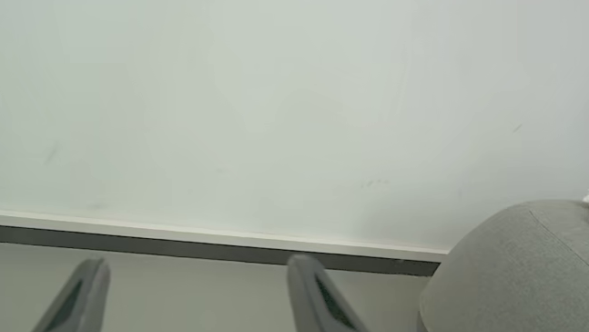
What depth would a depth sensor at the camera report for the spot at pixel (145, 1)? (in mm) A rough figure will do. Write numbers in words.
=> Six hundred twenty-five millimetres.
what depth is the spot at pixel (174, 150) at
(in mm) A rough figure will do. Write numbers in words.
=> Seven hundred forty-three millimetres.
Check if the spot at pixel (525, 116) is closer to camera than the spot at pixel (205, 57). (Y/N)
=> N.
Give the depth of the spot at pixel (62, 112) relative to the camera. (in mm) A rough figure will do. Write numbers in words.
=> Six hundred fifty-eight millimetres.
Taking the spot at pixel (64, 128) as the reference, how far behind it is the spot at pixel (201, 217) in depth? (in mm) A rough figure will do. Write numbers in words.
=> One hundred fifty-two millimetres.
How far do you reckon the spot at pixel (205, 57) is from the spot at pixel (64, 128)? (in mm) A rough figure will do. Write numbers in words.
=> Two hundred fifty-one millimetres.
